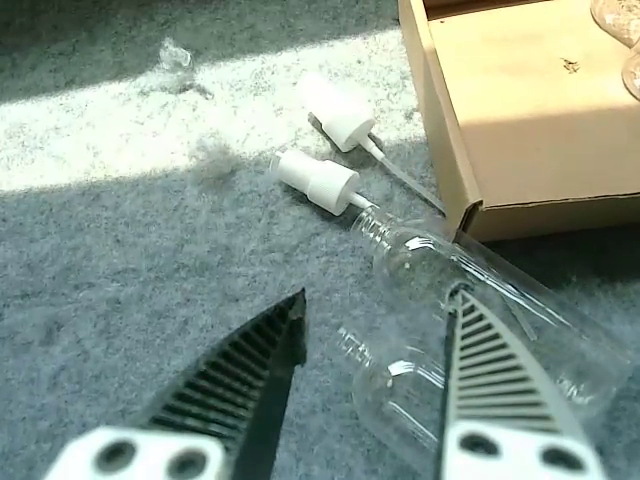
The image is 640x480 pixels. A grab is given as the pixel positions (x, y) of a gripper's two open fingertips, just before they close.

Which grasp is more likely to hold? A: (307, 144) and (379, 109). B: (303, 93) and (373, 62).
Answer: A

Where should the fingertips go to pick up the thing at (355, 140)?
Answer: [[312, 144], [369, 106]]

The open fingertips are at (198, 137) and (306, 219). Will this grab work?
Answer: No

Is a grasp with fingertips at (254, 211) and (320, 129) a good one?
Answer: No

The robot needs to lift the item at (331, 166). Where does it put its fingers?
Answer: [[257, 154], [388, 232]]

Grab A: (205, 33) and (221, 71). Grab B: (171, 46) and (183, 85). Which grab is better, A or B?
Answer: B

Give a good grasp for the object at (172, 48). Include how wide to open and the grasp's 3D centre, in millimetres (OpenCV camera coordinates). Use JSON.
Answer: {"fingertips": [[172, 38], [182, 94]], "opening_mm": 45, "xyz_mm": [-85, -103, 270]}

